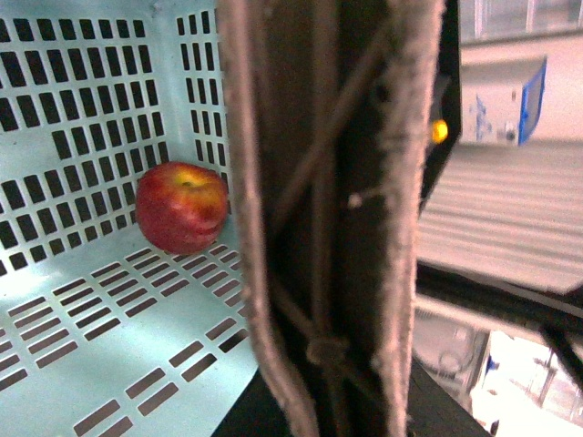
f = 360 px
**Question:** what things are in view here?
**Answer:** there's a red apple, a pale slotted basket, a brown latticed piece in front, and some blurry shelves in the background.

**Question:** Which is the more faraway one, the point at x=180, y=360 or the point at x=143, y=164?
**Answer:** the point at x=143, y=164

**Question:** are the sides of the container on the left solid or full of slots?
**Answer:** its sides are full of slots.

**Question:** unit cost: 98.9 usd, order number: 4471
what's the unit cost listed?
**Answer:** the unit cost is 98.9 usd.

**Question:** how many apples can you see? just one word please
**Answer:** one

